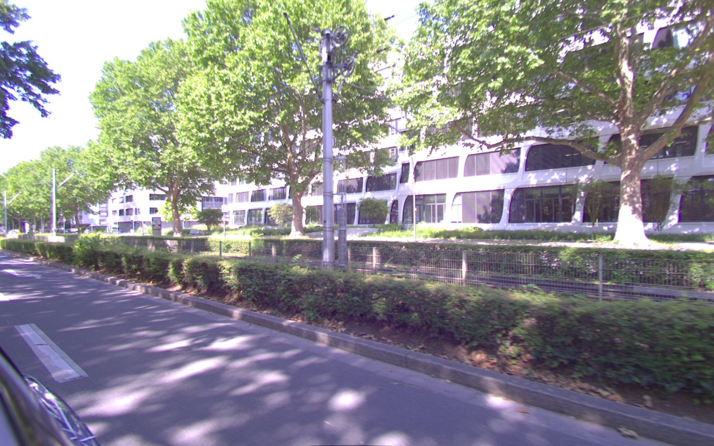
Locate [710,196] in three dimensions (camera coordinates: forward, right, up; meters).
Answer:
(24.82, 24.01, 1.66)

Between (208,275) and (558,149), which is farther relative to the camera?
(558,149)

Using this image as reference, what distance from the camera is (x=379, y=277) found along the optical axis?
9781 millimetres

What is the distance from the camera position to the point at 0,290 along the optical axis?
9.22 m

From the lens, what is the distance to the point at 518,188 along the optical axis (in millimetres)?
32961

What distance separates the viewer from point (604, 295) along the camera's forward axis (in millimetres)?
7225

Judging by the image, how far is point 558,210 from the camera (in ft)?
120

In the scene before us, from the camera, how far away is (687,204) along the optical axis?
83.8 feet

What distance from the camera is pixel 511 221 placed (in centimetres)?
3348

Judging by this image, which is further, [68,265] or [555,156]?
[555,156]

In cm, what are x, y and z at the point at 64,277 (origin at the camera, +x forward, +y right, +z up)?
(1198, -928, -175)

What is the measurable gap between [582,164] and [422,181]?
48.1ft

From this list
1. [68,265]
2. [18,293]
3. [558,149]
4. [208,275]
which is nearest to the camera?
[208,275]

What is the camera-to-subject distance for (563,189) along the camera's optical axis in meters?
25.5

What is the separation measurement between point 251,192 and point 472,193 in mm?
47451

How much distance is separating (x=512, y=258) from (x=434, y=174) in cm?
2884

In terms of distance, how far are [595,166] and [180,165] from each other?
4275cm

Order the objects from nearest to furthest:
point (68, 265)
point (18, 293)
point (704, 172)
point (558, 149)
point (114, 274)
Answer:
point (18, 293) → point (114, 274) → point (68, 265) → point (704, 172) → point (558, 149)

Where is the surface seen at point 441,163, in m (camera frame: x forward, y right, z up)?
(38.09, 9.21, 5.80)

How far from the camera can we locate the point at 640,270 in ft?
28.3

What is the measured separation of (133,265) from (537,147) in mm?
31653

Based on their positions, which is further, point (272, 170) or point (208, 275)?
point (272, 170)

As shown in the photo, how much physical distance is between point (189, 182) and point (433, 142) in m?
45.5
